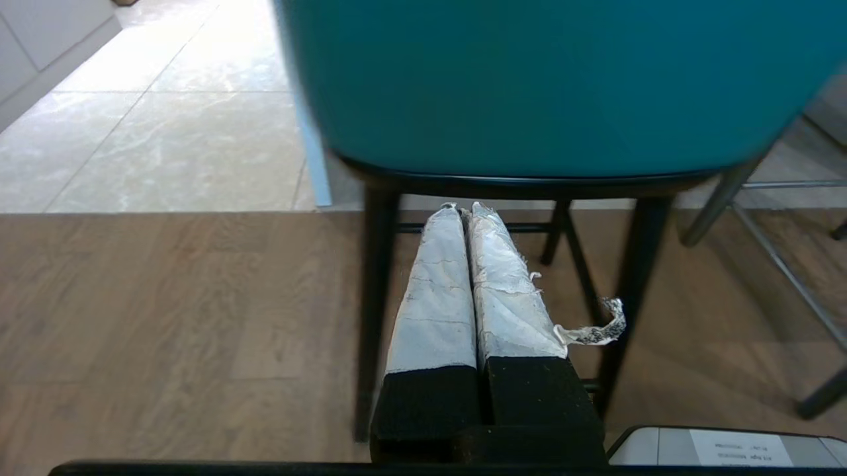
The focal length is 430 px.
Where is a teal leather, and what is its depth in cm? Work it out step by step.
Location: (533, 88)
Edges: (302, 88), (818, 88)
Apparent size = 818 - 302 = 516 px
True size ≈ 32.8 cm
Distance from the camera = focal length · true size / apparent size = 430 · 32.8 / 516 = 27.3 cm
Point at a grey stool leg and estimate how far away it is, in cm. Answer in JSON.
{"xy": [710, 213], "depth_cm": 94.3}
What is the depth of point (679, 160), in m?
0.30
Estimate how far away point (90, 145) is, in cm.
125.0
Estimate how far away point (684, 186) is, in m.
0.34
